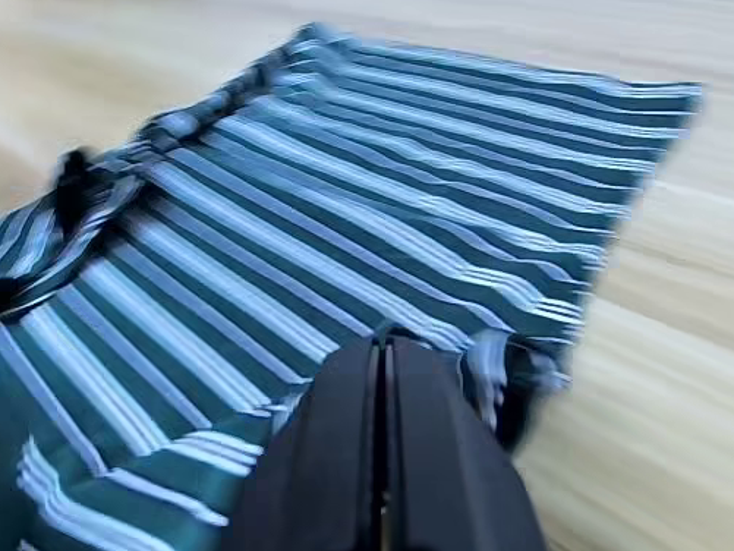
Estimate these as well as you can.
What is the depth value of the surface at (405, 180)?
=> ~9.7 in
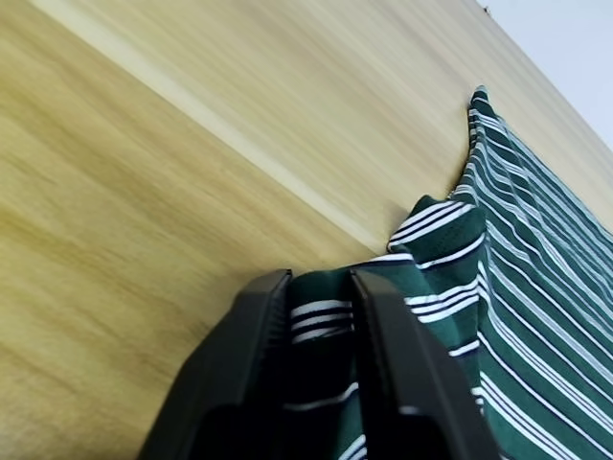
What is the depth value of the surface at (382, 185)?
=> ~5.9 in
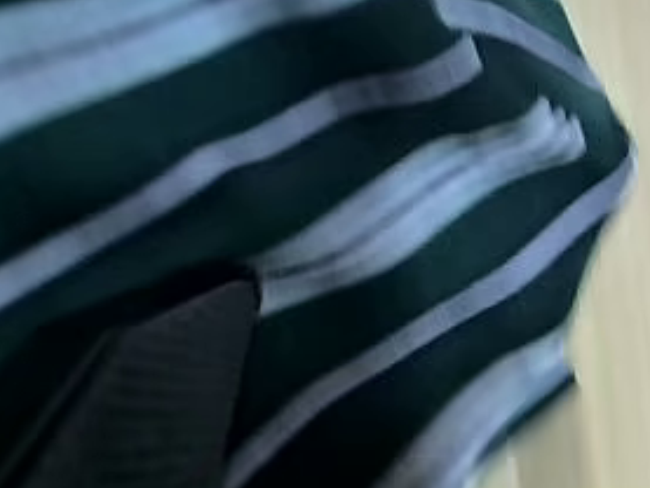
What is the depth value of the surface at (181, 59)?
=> ~4.1 in
